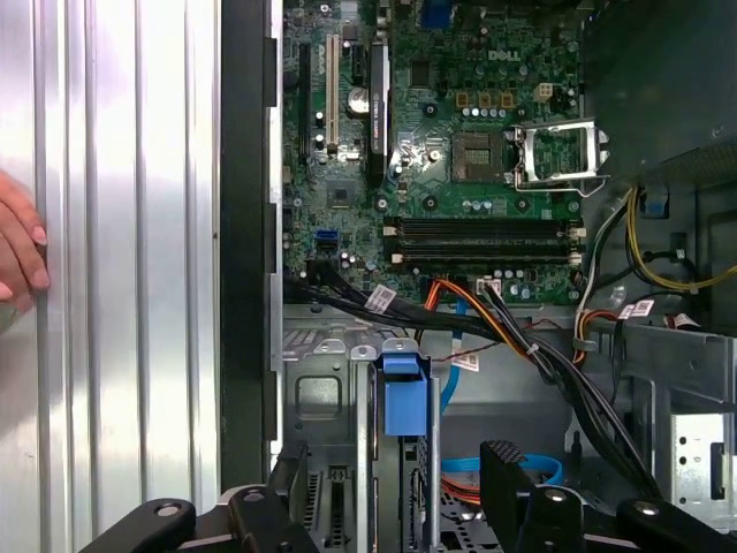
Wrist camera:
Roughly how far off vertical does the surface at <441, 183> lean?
roughly 90°
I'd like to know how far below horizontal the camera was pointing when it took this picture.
roughly 87°
